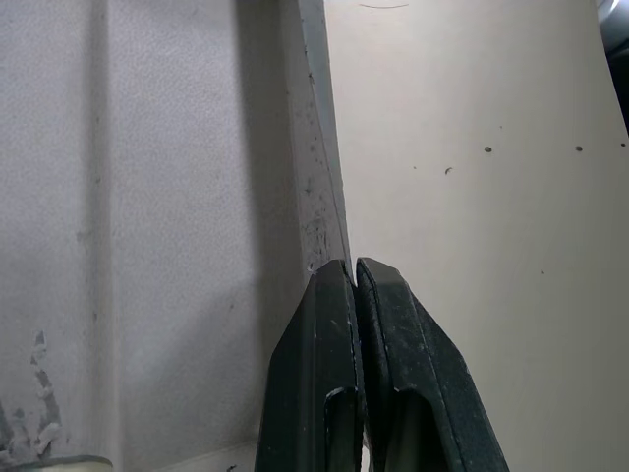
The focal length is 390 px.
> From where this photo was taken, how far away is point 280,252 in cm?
Approximately 11.6 cm
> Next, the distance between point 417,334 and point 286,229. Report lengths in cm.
Approximately 6.0 cm
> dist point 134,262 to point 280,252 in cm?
Approximately 4.1 cm
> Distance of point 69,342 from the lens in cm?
Approximately 10.4 cm
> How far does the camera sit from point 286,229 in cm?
Approximately 11.8 cm
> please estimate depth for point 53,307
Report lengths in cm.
Approximately 10.5 cm
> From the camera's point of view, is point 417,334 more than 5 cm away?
Yes
